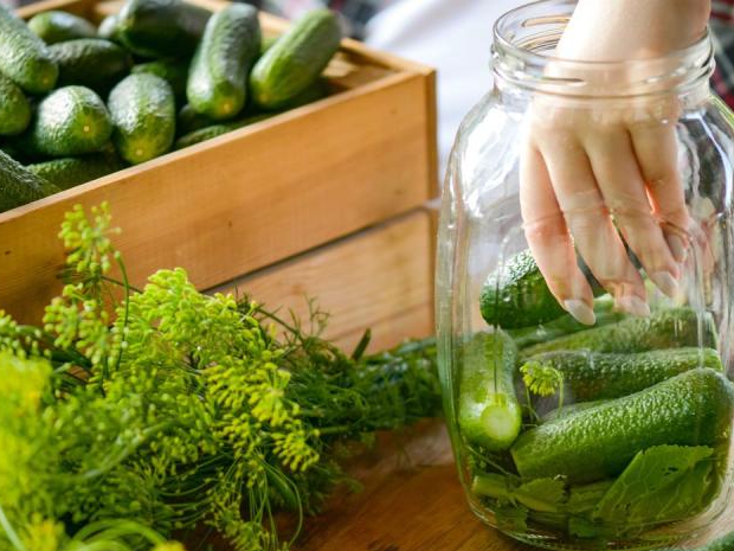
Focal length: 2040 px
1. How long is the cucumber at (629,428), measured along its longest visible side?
Roughly 10.0 centimeters
